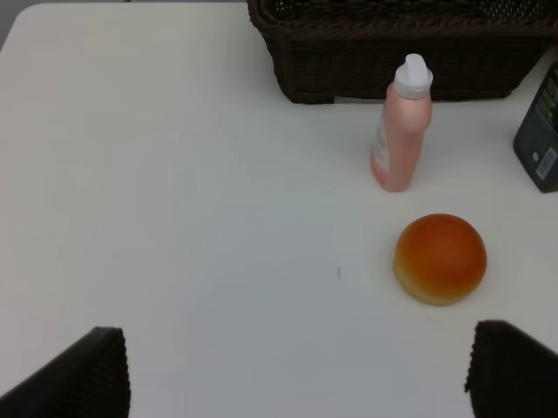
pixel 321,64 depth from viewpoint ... 481 mm
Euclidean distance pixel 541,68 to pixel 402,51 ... 211 mm
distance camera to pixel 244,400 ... 374 mm
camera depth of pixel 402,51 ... 466 mm
